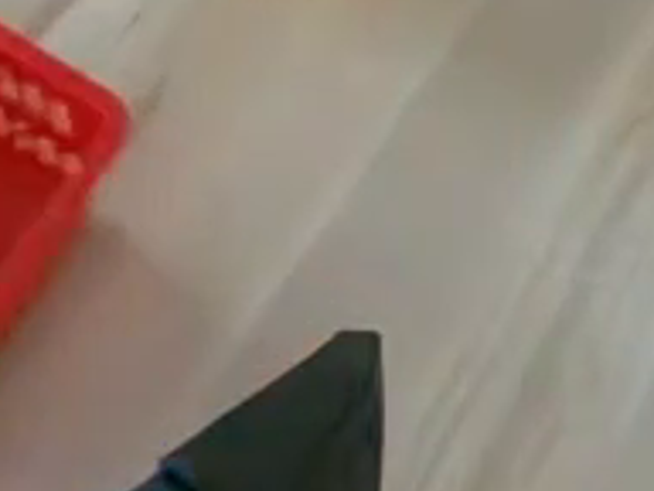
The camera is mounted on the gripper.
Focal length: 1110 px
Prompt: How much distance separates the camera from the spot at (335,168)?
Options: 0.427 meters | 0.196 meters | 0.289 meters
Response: 0.289 meters

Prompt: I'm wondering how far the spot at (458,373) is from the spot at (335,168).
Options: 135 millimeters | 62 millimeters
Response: 62 millimeters

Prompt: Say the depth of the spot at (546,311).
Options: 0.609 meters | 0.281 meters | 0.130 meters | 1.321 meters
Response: 0.281 meters

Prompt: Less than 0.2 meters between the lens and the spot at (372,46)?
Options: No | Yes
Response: No

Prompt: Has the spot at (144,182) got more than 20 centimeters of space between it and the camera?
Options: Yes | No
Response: Yes

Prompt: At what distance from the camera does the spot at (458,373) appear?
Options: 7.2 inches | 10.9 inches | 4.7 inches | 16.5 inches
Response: 10.9 inches

